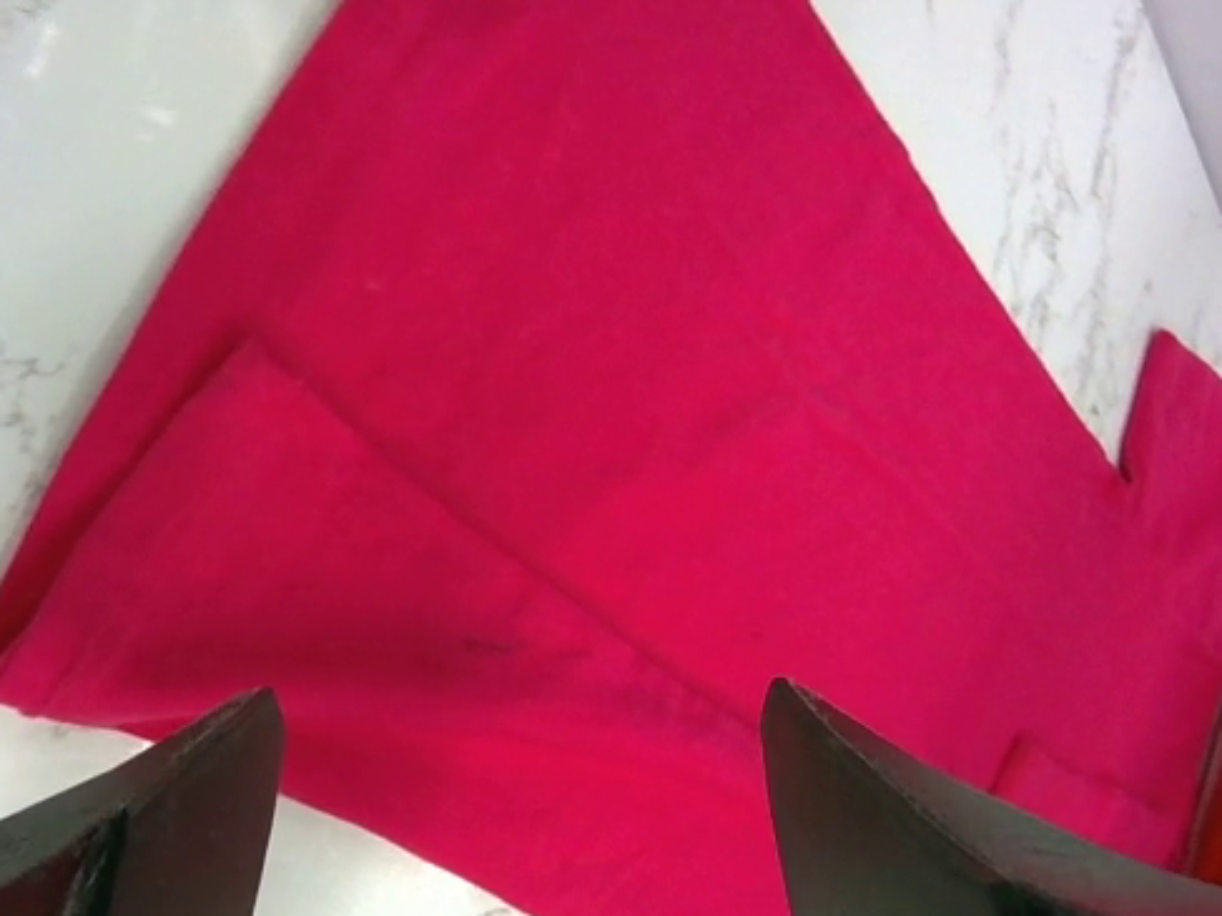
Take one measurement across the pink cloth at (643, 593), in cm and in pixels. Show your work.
True size ≈ 32.9 cm
Edges: (513, 901), (858, 88)
Size in pixels = sqrt((858 - 513)^2 + (901 - 88)^2) = 883 px
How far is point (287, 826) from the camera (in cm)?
28.0
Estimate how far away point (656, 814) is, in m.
0.356
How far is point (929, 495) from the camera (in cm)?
43.2
